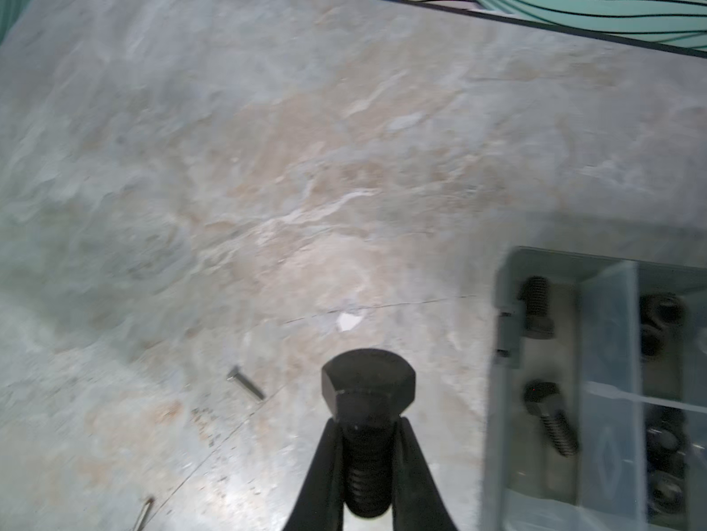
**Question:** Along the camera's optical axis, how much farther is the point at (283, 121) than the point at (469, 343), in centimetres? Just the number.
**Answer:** 6.9

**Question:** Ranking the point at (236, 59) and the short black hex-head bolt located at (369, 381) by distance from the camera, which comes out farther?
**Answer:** point at (236, 59)

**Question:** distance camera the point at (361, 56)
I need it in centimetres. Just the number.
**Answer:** 30.9

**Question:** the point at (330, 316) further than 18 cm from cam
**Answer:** Yes.

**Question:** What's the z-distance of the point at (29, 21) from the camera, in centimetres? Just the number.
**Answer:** 38.2

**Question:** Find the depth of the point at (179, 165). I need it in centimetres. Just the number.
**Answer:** 30.6

